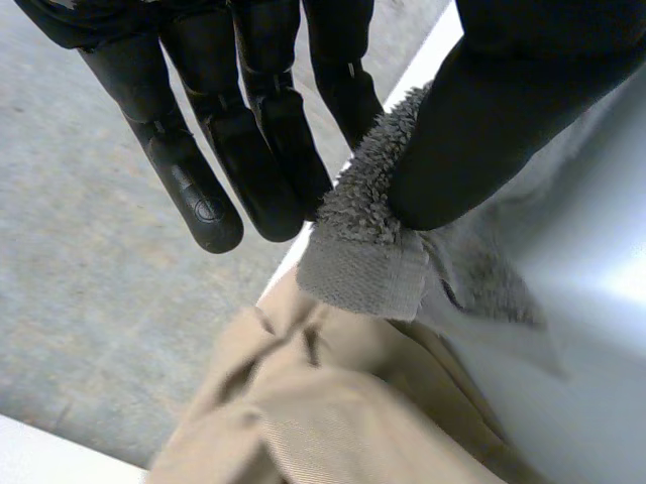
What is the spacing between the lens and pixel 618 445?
12.6 centimetres

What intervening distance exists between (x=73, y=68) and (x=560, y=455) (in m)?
0.601

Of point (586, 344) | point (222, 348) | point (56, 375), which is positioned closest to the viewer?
point (586, 344)

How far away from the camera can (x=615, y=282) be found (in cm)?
15.7

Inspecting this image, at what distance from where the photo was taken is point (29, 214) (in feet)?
1.581

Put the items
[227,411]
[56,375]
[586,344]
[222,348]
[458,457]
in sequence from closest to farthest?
1. [458,457]
2. [586,344]
3. [227,411]
4. [222,348]
5. [56,375]

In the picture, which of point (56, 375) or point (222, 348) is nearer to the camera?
point (222, 348)

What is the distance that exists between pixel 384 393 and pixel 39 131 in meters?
0.529

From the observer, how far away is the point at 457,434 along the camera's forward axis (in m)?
0.162

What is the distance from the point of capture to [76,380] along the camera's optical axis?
1.683 feet

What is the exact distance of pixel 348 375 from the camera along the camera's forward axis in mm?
171

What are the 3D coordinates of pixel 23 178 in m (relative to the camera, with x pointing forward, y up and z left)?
(0.477, 0.081, 0.365)

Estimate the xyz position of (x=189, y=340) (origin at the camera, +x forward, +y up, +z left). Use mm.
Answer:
(557, -134, 190)

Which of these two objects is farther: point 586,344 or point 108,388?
point 108,388

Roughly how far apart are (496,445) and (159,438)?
53.8cm

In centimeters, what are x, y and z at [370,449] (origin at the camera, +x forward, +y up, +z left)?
(14.5, -7.5, -1.7)

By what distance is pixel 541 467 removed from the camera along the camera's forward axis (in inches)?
5.42

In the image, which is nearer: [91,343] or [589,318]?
[589,318]

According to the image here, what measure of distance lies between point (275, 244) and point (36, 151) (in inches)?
12.57

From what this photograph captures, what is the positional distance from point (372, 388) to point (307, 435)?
3.1 cm

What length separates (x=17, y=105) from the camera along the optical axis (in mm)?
469

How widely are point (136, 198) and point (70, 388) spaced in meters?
0.263

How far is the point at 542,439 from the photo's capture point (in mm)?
143
